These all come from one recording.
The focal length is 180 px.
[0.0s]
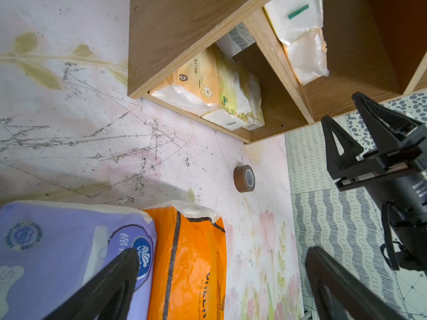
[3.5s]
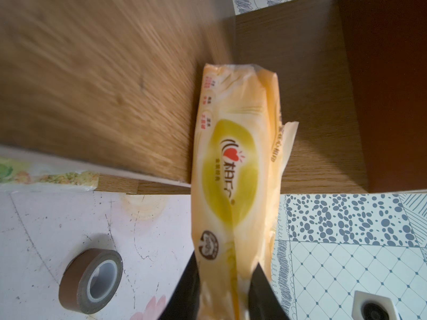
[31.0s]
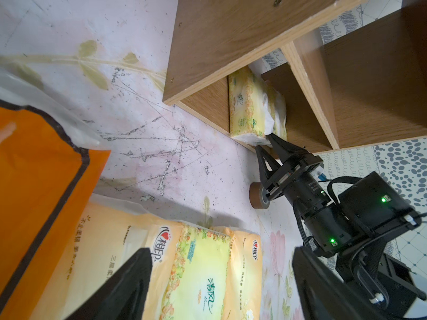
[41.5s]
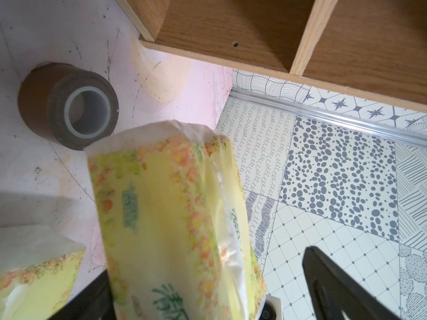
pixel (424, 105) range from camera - 135 mm
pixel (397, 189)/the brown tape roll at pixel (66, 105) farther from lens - pixel (397, 189)
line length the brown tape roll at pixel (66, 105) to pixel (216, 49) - 133 mm
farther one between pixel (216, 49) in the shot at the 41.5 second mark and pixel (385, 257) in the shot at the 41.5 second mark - pixel (385, 257) in the shot at the 41.5 second mark
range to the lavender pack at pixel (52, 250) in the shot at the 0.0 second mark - 116 mm
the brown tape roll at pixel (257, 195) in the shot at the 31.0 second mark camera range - 382 mm
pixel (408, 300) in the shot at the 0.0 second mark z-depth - 489 mm
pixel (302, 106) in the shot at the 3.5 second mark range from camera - 221 mm
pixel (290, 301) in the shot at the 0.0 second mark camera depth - 499 mm
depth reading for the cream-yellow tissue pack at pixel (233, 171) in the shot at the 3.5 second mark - 76 mm
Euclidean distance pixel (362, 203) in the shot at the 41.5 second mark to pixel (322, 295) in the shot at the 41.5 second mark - 613 mm
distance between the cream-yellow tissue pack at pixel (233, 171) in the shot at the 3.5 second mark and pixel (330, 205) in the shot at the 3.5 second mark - 659 mm
